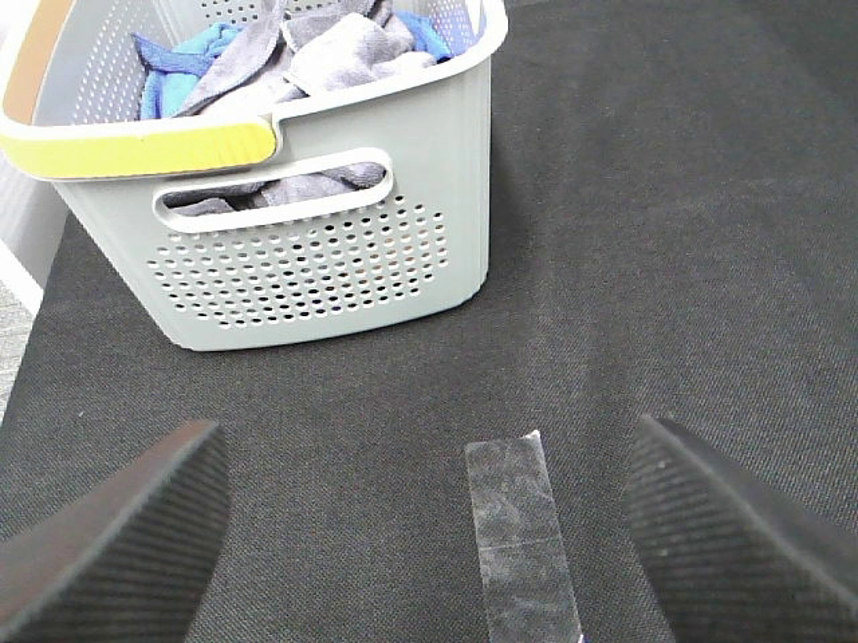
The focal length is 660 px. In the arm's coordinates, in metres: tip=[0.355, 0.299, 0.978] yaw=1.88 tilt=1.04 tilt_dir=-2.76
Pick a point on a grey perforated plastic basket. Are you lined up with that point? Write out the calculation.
Grey perforated plastic basket: pixel (389, 253)
Going straight down, the gripper lands: below the image
Error right in the image ≈ -0.038 m
Error up in the image ≈ 0.215 m
Image right, in the arm's axes = (cos(yaw), sin(yaw)) = (cos(1.88), sin(1.88)) = (-0.304, 0.953)
Image up, in the arm's axes = (-sin(yaw), cos(yaw)) = (-0.953, -0.304)
Move = error right × image right + error up × image up = -0.038 × (-0.304, 0.953) + 0.215 × (-0.953, -0.304) = (-0.193, -0.102) m
New position = tip + move = (0.355, 0.299) + (-0.193, -0.102) = (0.162, 0.197) m
Distance to move = √((-0.193)² + (-0.102)²) = 0.218 m
Lined up (within 0.02 m)? 0.218 ≥ 0.02, so no
